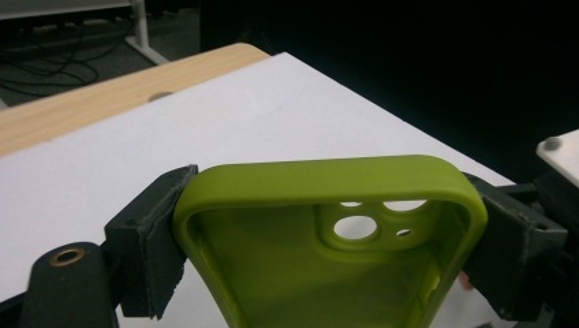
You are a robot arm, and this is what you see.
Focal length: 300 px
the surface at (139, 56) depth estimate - 1674 millimeters
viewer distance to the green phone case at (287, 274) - 96 millimeters
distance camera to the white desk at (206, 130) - 360 millimeters
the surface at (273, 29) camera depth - 1447 millimeters
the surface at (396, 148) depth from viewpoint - 423 millimeters
